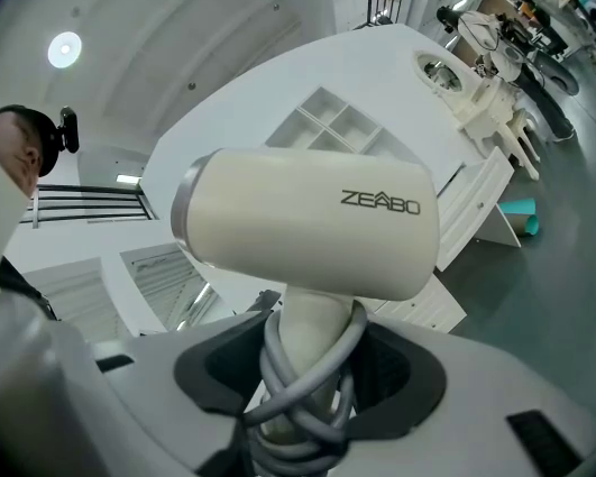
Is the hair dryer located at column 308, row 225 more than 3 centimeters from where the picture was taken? Yes
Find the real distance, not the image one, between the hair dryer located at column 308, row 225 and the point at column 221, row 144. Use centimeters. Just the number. 203.9
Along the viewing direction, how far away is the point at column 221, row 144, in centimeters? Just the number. 161.8
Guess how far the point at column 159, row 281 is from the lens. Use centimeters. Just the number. 231.5
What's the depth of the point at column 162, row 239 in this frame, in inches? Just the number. 72.3
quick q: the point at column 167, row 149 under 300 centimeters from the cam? Yes
